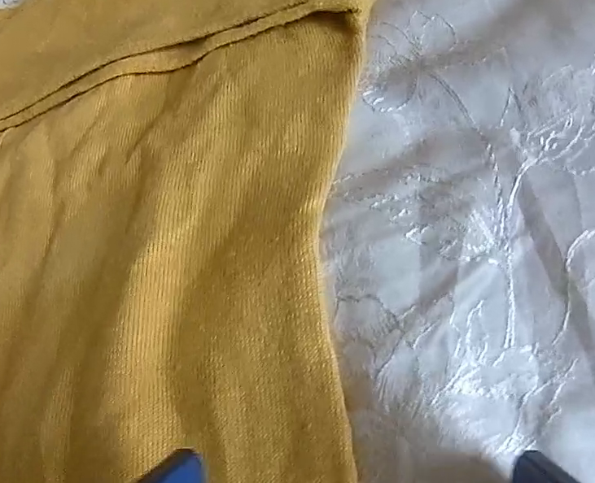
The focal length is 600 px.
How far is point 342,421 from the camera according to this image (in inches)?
6.38

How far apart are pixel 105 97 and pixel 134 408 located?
0.562ft

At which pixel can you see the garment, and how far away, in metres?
(92, 212), 0.246 metres

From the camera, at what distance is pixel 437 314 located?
174 millimetres

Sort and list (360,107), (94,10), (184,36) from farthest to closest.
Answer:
(94,10)
(184,36)
(360,107)

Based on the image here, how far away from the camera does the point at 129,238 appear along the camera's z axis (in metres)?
0.226

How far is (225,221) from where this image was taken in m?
0.216

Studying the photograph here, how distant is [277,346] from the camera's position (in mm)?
179

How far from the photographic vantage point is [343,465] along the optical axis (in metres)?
0.155

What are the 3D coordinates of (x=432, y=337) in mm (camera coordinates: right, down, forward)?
(39, 28, 170)

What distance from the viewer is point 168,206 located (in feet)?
0.745

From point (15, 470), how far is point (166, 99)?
17.4 cm

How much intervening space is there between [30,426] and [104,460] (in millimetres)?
42

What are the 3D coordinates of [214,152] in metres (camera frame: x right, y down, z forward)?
(-0.033, -0.036, 0.238)

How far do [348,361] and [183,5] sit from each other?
0.234m

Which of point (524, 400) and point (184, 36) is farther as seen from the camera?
point (184, 36)

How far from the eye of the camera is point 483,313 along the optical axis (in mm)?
171

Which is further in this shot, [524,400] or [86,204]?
[86,204]
